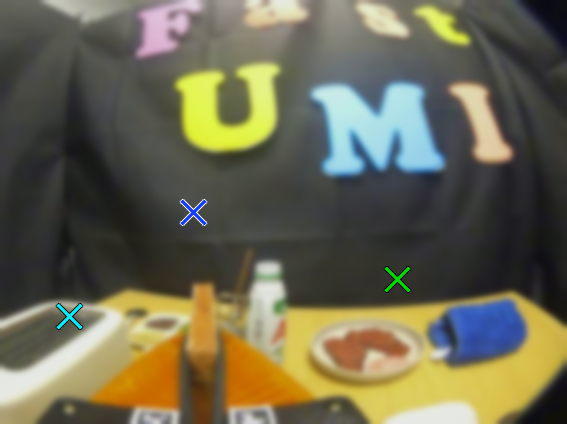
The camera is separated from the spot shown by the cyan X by 227 mm.
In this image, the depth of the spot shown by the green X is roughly 724 mm.
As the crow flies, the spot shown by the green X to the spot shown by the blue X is 620 mm.
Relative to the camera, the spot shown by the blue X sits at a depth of 743 mm.
